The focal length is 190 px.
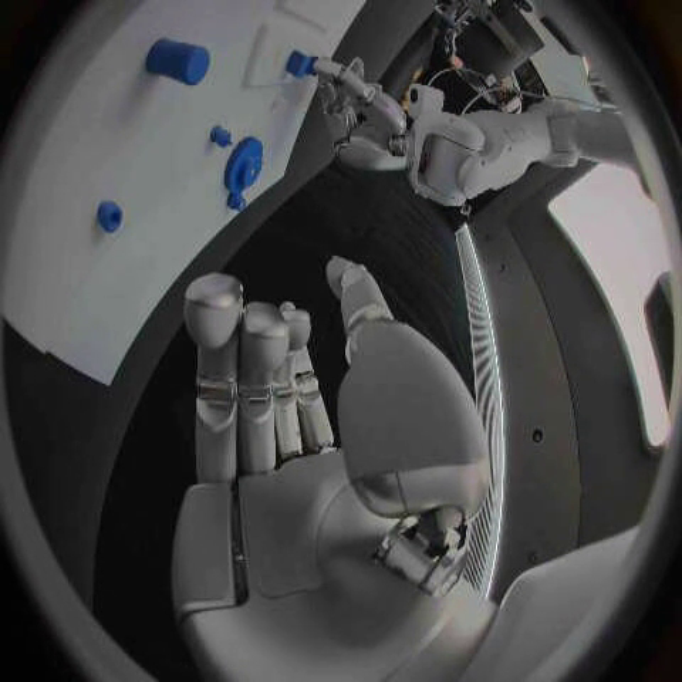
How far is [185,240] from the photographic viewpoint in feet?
0.544

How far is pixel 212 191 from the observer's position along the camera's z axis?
0.531ft

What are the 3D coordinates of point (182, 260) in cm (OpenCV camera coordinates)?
(-18.2, -7.6, 17.9)

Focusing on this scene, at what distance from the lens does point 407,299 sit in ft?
4.158

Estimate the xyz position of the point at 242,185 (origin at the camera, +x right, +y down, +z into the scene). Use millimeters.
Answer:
(-111, -148, 186)

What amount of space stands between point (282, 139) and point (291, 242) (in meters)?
0.708

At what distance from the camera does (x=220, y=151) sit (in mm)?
134

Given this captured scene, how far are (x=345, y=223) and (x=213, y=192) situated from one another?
1.101m

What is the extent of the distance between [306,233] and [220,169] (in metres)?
0.872

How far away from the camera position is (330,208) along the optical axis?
1112 millimetres

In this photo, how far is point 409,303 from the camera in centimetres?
127.4

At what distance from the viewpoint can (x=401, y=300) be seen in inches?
48.49

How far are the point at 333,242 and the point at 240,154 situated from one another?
0.943 m

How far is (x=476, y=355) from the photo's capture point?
5.307 feet

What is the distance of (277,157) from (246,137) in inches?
4.67

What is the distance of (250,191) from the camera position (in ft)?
0.801

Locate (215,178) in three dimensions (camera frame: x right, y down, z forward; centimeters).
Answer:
(-12.8, -13.8, 15.3)
